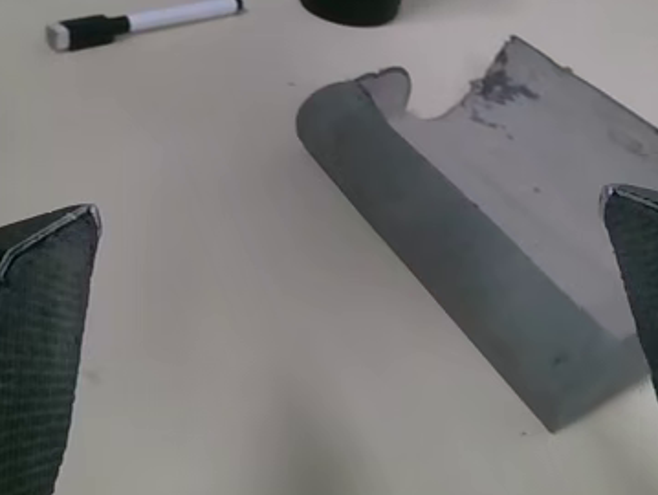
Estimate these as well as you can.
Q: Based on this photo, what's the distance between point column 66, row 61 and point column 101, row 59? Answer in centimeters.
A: 1.5 centimeters
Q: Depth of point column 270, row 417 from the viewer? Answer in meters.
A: 0.185 meters
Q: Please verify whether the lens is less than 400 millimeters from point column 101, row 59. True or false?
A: True
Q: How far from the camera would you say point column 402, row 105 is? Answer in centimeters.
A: 31.0 centimeters
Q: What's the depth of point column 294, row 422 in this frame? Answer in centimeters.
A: 18.6 centimeters
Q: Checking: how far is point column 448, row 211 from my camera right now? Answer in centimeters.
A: 23.5 centimeters
